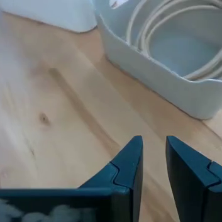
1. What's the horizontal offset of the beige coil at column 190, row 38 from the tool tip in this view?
Should be 6.9 cm to the right.
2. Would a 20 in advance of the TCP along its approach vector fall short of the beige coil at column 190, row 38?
No
